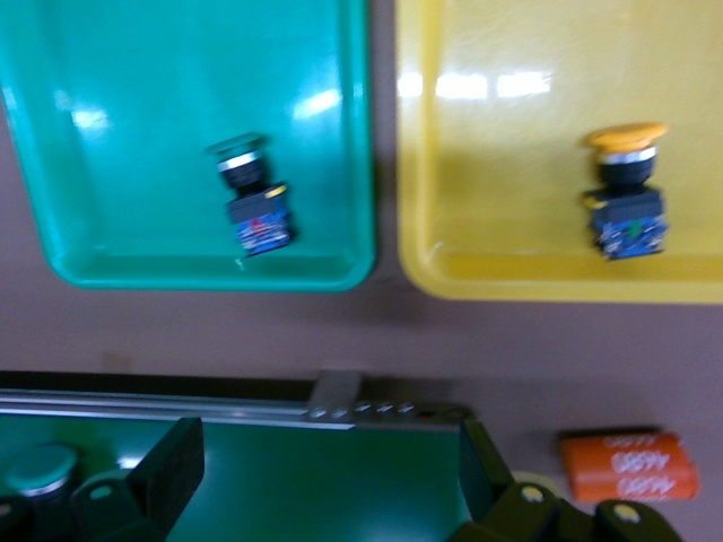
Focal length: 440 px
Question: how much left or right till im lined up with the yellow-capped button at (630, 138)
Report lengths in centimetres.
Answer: right by 16.7 cm

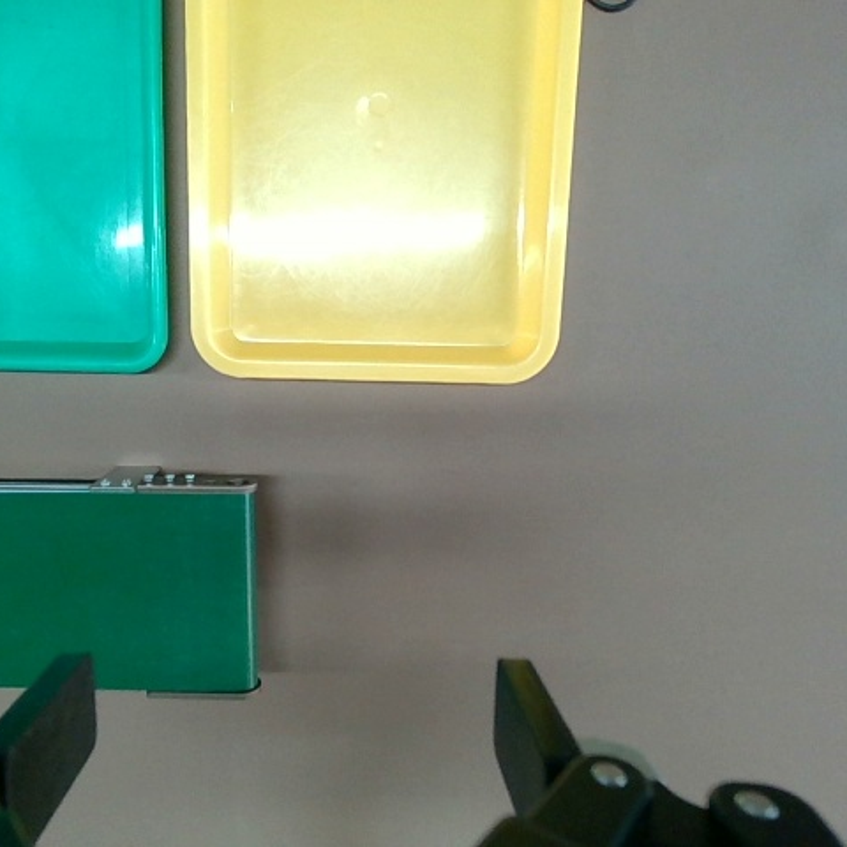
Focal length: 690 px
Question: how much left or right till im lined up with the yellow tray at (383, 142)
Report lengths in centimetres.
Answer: right by 4.1 cm

